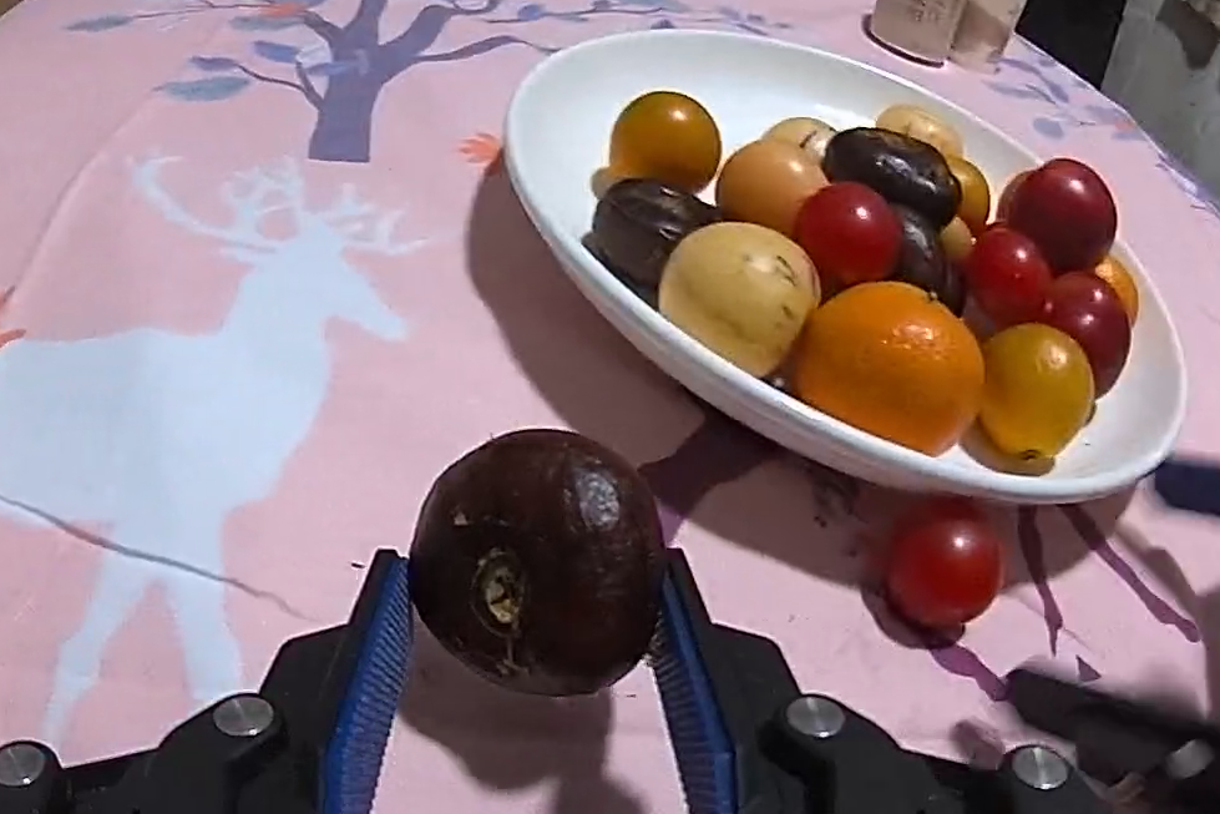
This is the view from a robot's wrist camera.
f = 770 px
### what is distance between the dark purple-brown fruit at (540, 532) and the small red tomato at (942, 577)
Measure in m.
0.102 m

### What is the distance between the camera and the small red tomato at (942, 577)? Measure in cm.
14.8 cm

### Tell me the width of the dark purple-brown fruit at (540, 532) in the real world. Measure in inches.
1.5 in

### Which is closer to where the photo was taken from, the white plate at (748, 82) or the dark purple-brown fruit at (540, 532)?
the dark purple-brown fruit

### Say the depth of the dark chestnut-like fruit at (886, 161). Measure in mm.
211 mm

